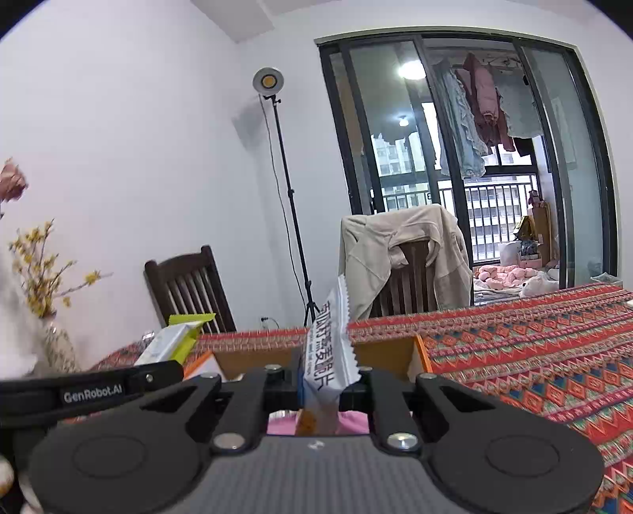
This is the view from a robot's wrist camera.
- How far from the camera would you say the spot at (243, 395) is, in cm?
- About 7.7cm.
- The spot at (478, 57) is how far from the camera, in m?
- About 1.876m.
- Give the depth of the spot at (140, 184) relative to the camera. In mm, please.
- About 855mm.
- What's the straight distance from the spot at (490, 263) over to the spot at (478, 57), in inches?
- About 99.2in.
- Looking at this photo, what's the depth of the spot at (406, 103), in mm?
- About 1720mm.
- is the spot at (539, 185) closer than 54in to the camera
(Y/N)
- N.
